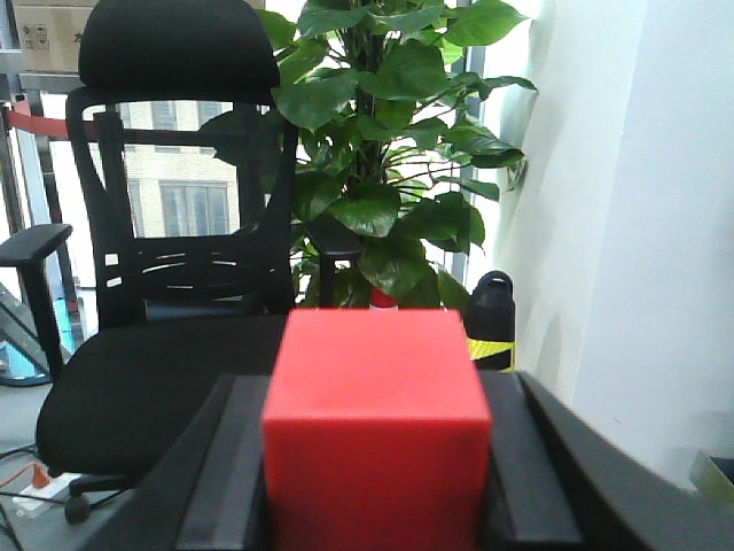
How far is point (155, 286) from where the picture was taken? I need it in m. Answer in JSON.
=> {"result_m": 1.3}
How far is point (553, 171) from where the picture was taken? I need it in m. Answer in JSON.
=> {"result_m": 1.3}
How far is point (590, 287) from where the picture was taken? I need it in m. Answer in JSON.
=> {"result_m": 1.1}
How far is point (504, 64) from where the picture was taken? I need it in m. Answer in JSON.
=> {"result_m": 1.7}
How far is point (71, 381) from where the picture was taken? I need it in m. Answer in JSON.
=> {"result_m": 1.0}
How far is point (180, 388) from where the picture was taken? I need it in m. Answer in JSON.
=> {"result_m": 1.0}
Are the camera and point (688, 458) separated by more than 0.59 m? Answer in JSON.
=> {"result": true}
